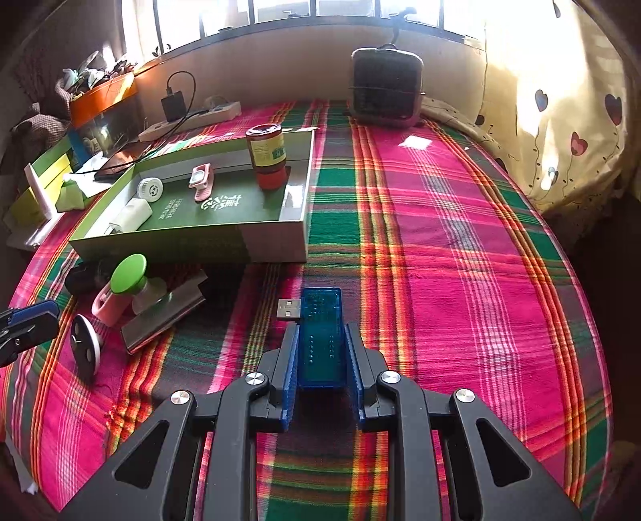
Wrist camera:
Input: What depth does the camera see pixel (277,439) at? I need it in centimetres. Roughly is fine.
Output: ~10 cm
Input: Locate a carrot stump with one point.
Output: can't see any carrot stump
Input: At which pixel can you see a blue USB stick, and how far away, in centimetres?
Output: (321,340), 12 cm
Input: How far back from the lens is the tray at pixel (277,244)? I need it in centimetres. Roughly is fine.
Output: ~15 cm
